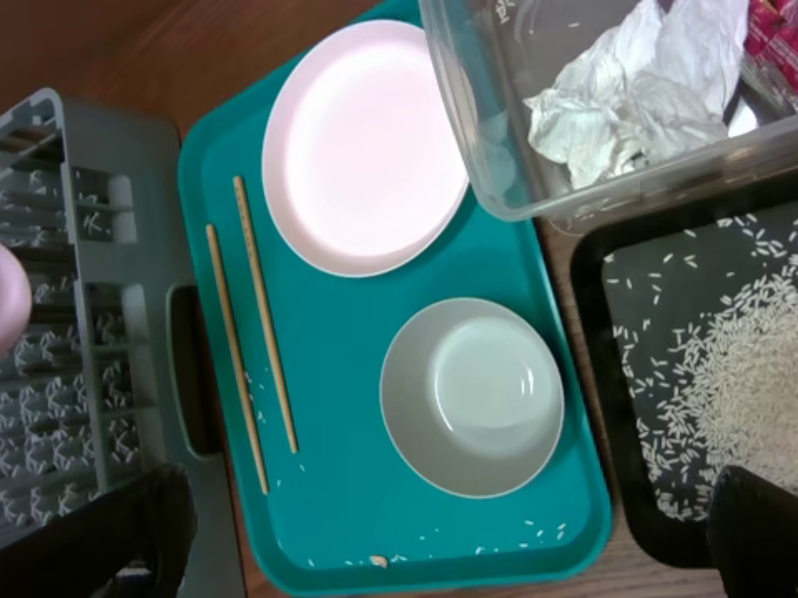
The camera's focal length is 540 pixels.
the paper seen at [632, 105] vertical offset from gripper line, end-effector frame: Up: 4.6 centimetres.
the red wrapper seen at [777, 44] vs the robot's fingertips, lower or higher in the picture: Higher.
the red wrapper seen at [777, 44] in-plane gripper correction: Right: 15.8 centimetres, then up: 7.5 centimetres.
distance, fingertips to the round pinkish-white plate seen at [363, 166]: 34.6 centimetres.
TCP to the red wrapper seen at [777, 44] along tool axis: 21.8 centimetres.
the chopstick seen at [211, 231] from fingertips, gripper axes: Left: 21.4 centimetres, then down: 7.5 centimetres, then forward: 38.7 centimetres.
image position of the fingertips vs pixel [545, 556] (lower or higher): Higher.
